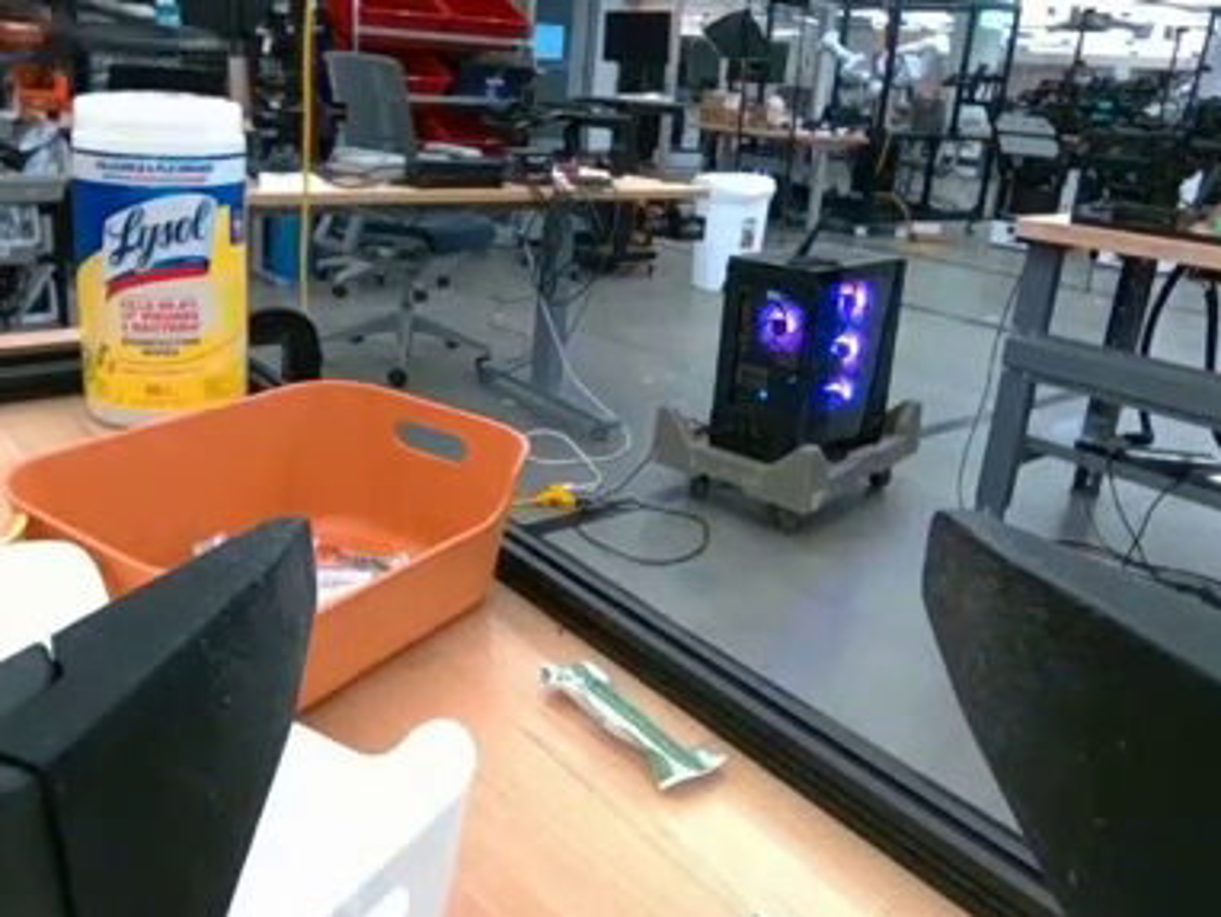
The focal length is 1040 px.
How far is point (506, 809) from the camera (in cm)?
35.7
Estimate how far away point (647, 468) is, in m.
2.820
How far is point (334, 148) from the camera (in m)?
3.167
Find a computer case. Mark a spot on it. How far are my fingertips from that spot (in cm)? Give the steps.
Where the fingertips would meet: at (615, 551), depth ~ 10.9 cm
Computer case: at (813, 308), depth ~ 240.4 cm
Ahead = object depth - fingertip depth = 240.4 - 10.9 = 229.5 cm
Right of the fingertips ~ 68.2 cm
Down from the fingertips ~ -17.2 cm
Straight-line distance = sqrt(ahead**2 + right**2 + down**2) = sqrt(229.5**2 + 68.2**2 + (-17.2)**2) = 240.0 cm
